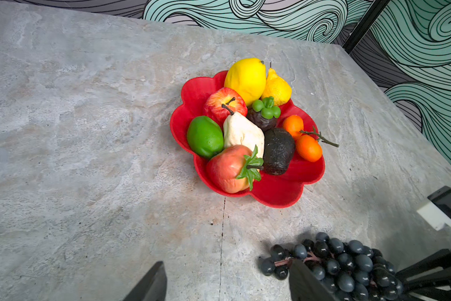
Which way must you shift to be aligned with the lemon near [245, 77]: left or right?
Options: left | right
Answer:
right
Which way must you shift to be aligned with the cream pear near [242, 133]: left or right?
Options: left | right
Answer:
right
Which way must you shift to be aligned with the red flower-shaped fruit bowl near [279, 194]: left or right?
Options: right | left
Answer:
right
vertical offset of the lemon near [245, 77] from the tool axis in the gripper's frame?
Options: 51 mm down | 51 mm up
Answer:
51 mm up
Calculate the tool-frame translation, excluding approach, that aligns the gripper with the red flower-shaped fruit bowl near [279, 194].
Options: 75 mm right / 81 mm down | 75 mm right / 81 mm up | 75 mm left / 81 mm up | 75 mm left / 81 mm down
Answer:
75 mm right / 81 mm down
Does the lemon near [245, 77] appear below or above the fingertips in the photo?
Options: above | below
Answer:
above
